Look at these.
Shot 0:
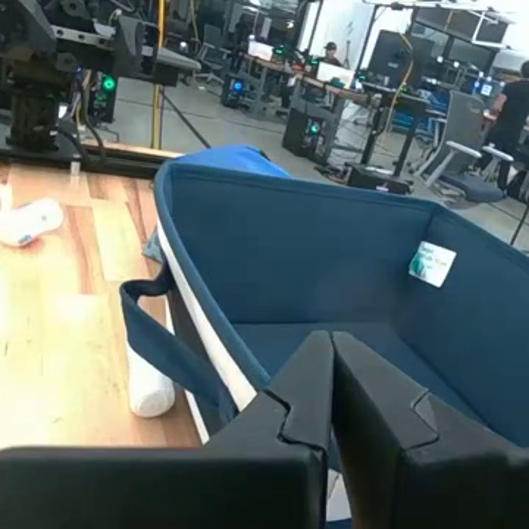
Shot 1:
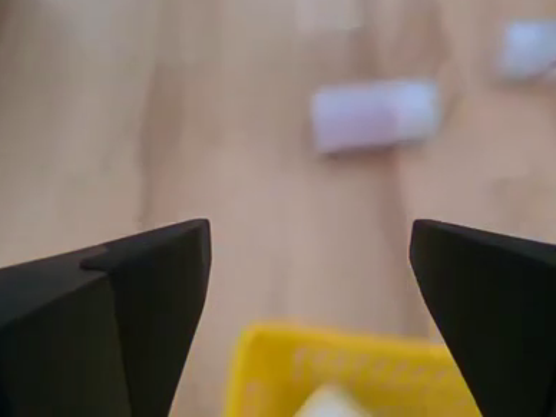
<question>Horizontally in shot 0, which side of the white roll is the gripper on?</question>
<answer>right</answer>
